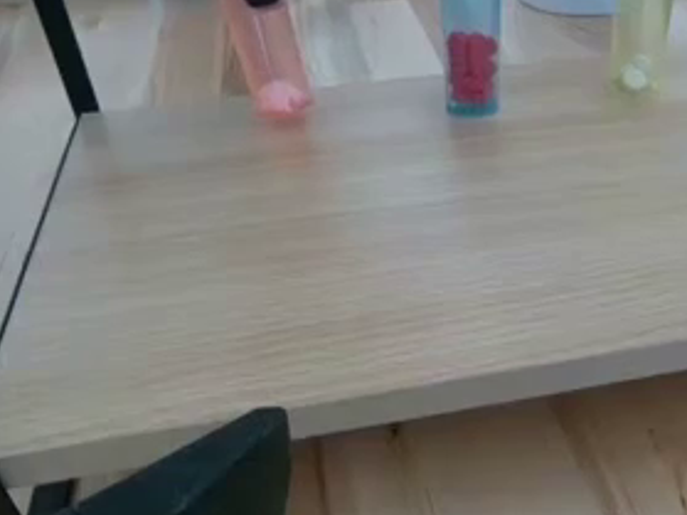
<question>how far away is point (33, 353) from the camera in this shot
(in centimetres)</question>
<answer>Approximately 25.2 centimetres.</answer>
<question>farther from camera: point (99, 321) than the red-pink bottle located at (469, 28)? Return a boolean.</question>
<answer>False</answer>
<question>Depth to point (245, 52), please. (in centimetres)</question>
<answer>33.7 centimetres.</answer>
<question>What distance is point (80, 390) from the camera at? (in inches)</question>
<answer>I'd estimate 9.3 inches.</answer>
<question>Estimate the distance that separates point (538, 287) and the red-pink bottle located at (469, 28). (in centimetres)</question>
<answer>12.8 centimetres</answer>
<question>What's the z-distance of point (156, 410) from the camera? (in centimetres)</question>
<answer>Close to 22.8 centimetres.</answer>
